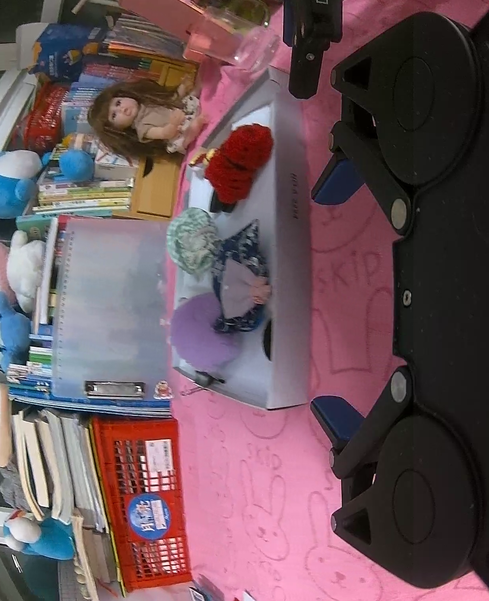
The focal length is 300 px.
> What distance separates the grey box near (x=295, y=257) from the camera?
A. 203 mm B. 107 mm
A
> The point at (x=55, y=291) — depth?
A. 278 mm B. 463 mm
B
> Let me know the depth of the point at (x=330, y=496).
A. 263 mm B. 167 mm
B
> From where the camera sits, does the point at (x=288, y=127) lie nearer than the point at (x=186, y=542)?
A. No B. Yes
B
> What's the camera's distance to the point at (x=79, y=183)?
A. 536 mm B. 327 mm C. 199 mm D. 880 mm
A
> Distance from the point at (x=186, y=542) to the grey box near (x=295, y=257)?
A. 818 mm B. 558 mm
B
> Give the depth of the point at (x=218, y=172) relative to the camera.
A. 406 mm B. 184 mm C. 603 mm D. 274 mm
D
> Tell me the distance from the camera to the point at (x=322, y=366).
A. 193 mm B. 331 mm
A
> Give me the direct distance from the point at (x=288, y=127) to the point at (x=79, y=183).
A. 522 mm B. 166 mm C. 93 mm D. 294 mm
A
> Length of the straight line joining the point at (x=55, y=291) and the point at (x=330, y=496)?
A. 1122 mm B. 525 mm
B
